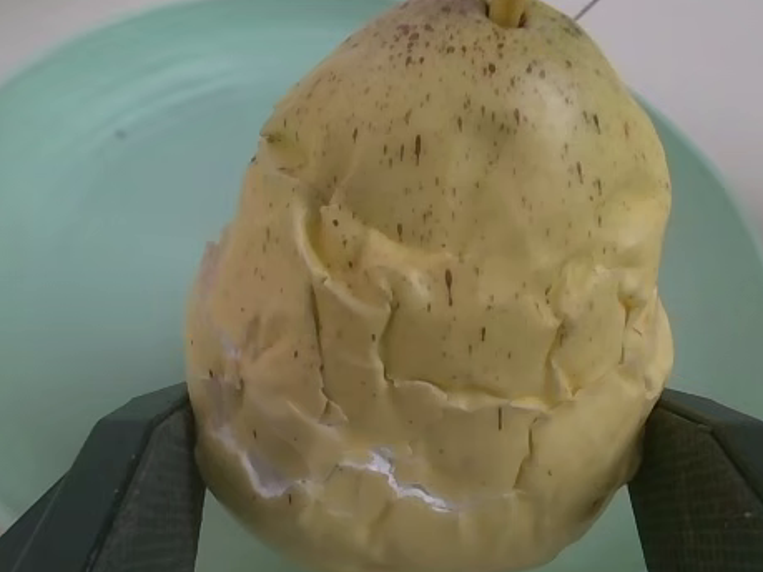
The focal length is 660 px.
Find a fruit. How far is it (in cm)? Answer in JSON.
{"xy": [436, 281], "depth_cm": 6.9}
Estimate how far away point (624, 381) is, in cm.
8.1
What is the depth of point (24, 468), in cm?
12.2
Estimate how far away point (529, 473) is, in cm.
7.7
